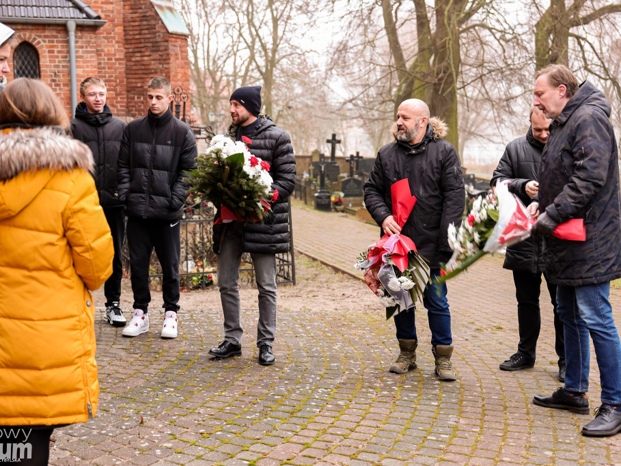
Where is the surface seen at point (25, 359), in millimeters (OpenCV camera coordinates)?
(-1225, 545, 2822)

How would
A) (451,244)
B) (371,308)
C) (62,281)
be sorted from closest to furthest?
1. (62,281)
2. (451,244)
3. (371,308)

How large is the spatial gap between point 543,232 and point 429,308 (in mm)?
1342

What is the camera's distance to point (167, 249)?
6.24 meters

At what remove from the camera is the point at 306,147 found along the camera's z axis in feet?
146

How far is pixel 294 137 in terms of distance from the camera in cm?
4115

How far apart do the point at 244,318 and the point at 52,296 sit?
454cm

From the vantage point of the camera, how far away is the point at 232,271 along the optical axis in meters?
5.69

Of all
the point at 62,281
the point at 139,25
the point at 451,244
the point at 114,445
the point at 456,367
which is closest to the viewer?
the point at 62,281

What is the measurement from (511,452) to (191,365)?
2.72 m

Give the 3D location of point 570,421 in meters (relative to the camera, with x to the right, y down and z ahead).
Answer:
(1.74, 1.26, 4.44)

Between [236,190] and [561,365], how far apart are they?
9.78 ft

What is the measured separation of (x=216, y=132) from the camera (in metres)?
25.5

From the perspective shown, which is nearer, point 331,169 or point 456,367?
point 456,367

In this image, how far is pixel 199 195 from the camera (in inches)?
213

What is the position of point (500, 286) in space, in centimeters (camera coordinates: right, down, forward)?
(283, 80, 988)

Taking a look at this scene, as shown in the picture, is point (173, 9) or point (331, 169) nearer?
point (173, 9)

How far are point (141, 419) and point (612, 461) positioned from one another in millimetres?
2890

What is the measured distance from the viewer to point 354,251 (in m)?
13.0

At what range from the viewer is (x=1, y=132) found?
2.92m

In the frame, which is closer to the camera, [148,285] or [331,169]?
[148,285]

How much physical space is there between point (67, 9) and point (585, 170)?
11.8 metres

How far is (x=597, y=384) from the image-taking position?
17.0 ft
